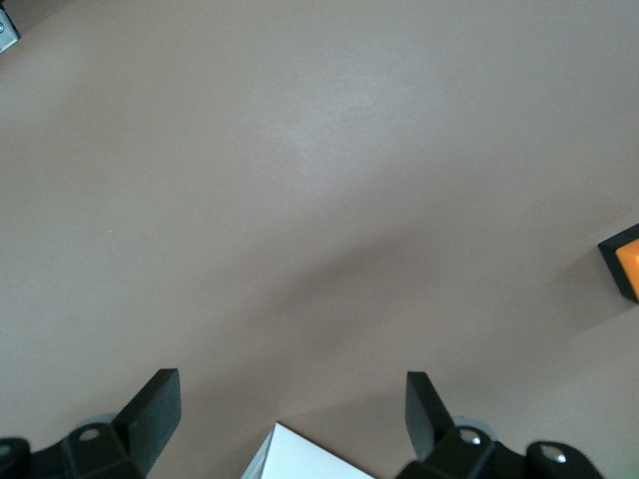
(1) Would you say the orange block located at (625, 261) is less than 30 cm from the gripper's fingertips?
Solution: no
